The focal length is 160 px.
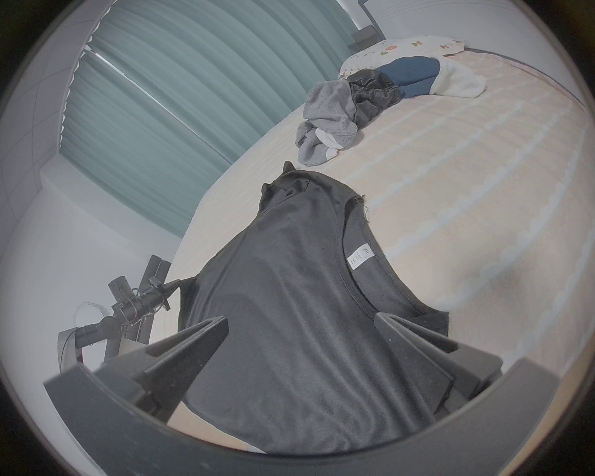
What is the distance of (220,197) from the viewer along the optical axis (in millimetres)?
812

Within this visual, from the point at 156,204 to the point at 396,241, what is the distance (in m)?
2.605

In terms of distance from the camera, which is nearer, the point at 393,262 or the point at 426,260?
the point at 426,260

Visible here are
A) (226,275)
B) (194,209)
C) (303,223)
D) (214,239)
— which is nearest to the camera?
(303,223)

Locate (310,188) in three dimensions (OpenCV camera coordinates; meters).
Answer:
(0.027, -0.096, 0.304)

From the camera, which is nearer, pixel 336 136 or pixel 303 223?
pixel 303 223

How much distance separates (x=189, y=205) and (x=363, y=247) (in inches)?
89.99

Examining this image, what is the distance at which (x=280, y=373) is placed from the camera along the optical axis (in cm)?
16.3

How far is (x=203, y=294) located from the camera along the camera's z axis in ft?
1.245

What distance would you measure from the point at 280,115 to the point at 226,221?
124.0 cm

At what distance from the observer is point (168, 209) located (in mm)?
1842

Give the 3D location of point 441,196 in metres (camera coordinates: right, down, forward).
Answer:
(0.175, -0.050, 0.149)

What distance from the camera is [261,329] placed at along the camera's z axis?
0.216 metres

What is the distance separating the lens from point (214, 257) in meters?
0.436

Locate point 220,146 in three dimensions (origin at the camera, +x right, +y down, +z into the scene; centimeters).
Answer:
(-75.7, -90.5, 135.8)

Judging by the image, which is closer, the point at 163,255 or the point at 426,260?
the point at 426,260

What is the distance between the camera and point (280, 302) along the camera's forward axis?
0.719ft

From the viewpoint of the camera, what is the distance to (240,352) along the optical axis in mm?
217

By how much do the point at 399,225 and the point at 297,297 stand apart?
158 millimetres

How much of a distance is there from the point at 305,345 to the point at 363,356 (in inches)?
2.69

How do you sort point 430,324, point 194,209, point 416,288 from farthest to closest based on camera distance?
point 194,209 > point 416,288 > point 430,324

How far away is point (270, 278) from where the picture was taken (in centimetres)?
25.7

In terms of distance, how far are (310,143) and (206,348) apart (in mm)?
421
